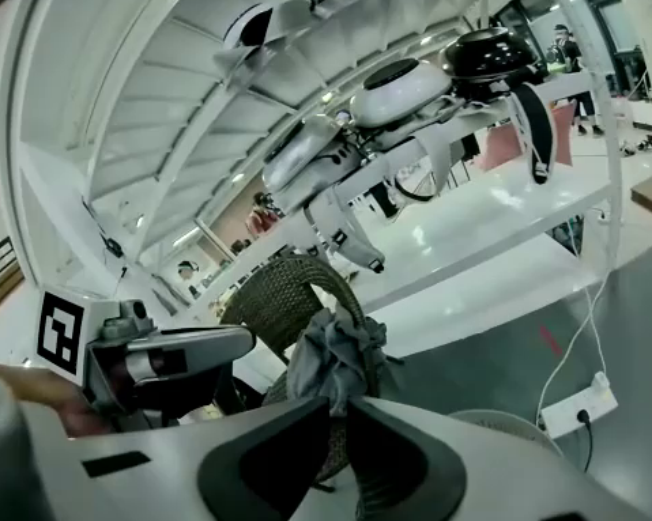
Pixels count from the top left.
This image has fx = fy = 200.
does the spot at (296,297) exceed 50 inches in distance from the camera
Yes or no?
No.

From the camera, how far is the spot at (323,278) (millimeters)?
480 millimeters.

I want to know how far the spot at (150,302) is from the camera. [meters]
0.88 meters.

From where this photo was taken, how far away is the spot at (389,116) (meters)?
0.48 meters.

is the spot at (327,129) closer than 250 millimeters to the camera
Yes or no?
No.

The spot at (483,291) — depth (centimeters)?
90 centimeters.

